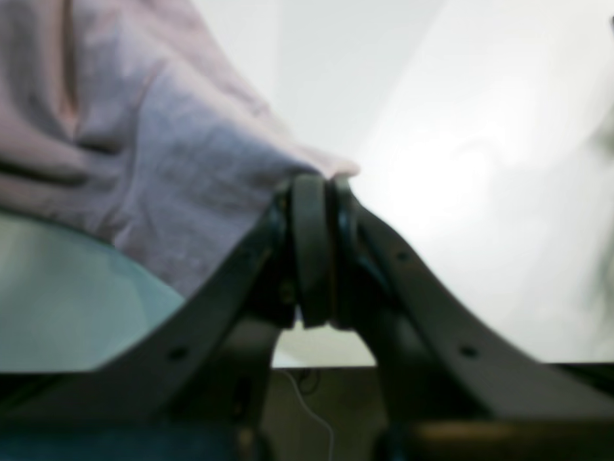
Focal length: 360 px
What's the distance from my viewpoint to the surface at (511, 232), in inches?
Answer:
It's 11.3 inches away.
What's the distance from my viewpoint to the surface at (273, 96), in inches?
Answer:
It's 9.8 inches away.
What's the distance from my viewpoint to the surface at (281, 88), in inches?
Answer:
It's 9.9 inches away.
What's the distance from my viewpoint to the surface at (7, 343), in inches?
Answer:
It's 8.6 inches away.
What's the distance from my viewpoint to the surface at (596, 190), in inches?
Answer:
It's 12.0 inches away.
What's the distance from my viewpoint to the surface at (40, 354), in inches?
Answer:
It's 8.7 inches away.
